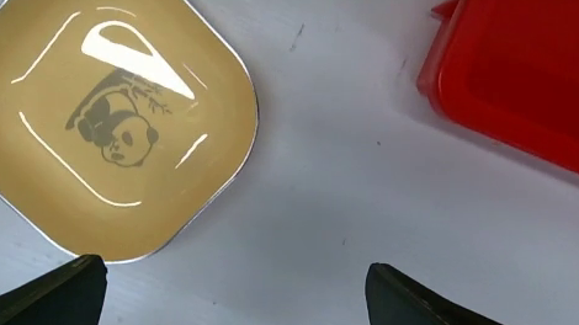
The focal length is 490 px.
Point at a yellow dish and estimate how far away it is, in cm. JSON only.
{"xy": [100, 106], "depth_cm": 27.9}
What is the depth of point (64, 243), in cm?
26.7
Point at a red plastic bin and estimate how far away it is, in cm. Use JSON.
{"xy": [536, 63], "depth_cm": 28.2}
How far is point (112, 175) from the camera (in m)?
0.288
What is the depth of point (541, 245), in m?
0.310
